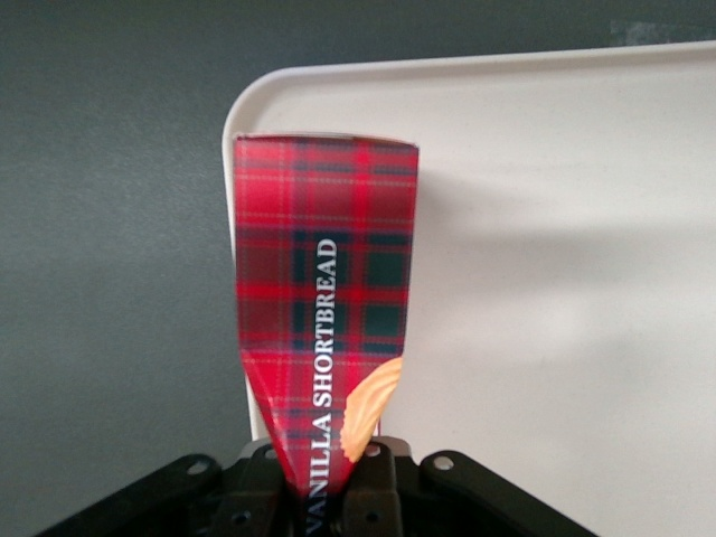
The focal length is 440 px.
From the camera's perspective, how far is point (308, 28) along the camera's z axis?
0.646 ft

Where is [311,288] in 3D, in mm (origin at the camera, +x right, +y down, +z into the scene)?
(-12, 3, 102)

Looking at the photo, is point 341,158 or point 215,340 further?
point 215,340

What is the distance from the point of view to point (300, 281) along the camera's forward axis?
10.2cm

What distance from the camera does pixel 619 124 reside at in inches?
7.87

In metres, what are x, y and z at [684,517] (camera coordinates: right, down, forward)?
(0.170, 0.128, 0.228)

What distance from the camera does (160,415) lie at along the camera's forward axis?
225 mm

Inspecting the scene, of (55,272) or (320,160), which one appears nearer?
(320,160)

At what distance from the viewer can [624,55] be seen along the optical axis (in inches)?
7.64

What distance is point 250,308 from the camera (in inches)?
4.04

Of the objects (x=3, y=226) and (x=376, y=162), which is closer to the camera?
(x=376, y=162)

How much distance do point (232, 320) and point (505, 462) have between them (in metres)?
0.158

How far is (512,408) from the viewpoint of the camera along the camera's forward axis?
0.722 feet

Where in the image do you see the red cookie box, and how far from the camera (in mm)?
(323, 301), 103 mm

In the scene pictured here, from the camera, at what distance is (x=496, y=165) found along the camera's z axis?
0.203m

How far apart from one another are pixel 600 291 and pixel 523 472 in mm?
101

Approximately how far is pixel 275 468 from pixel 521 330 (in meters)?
0.147

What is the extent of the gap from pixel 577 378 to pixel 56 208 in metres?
0.271
